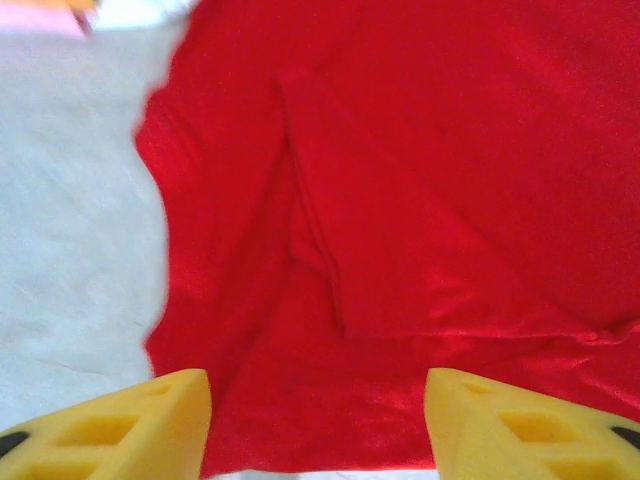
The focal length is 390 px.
The red cloth located at <400, 180> has a depth from the camera of 240 millimeters.
Pixel <338, 110> has a depth from the camera of 240 millimeters.
Pixel <283, 289> has a depth from the camera of 239 millimeters.
